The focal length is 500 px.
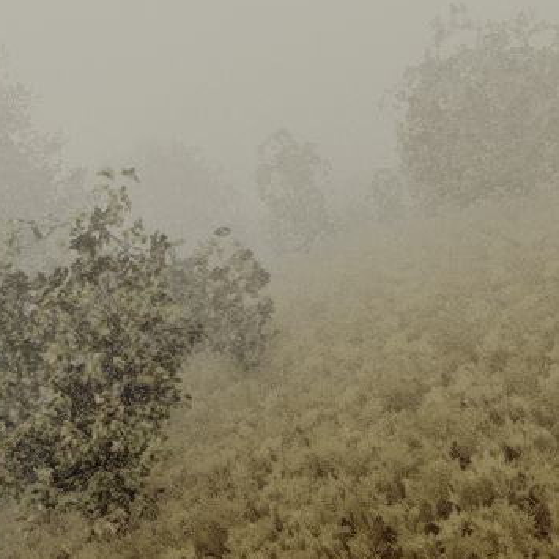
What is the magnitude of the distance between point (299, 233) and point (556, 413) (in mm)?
23373

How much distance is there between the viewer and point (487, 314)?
11.0 metres

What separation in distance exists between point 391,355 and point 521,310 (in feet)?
9.25

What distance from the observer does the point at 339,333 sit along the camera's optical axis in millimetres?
14117

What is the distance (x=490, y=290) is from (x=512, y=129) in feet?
27.5

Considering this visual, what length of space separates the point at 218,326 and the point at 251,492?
6.73m

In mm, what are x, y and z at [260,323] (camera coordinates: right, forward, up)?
(-586, 13599, -1208)

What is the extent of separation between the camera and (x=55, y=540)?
8.62m

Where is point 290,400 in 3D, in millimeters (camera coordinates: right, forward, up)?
(166, 10511, -2532)

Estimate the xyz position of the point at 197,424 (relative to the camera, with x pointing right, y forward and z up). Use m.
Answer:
(-1.95, 11.46, -3.39)

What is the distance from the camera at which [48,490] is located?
6698 millimetres

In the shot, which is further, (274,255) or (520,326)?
(274,255)

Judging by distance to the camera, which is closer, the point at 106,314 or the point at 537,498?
the point at 537,498

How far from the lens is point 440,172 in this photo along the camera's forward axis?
1870 cm

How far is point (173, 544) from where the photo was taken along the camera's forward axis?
733cm

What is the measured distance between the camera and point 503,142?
19.2 metres

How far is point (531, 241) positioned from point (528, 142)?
626 centimetres

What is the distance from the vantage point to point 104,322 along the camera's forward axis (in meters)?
7.24

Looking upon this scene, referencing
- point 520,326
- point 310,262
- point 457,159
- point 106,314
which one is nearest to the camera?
point 106,314

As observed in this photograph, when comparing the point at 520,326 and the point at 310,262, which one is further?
the point at 310,262

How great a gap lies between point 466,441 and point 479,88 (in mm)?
14954

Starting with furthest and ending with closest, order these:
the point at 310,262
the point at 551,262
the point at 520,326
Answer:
the point at 310,262 > the point at 551,262 > the point at 520,326

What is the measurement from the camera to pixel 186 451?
1079cm
